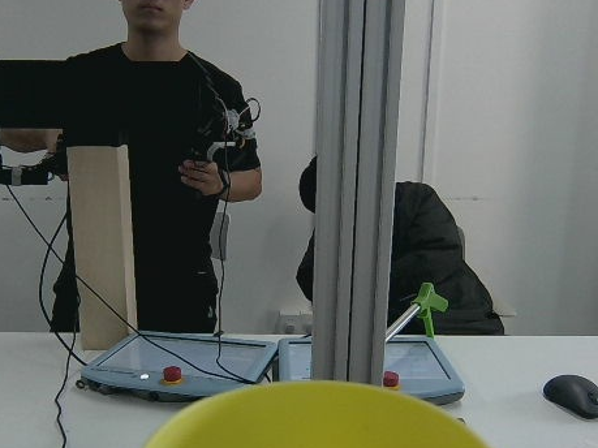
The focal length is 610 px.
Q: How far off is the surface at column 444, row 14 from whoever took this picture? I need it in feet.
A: 7.8
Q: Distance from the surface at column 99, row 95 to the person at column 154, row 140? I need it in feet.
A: 0.4
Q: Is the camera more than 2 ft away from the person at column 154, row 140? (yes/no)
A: Yes
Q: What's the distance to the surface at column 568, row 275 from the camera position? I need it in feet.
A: 8.5
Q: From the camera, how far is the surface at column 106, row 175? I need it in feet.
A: 3.7
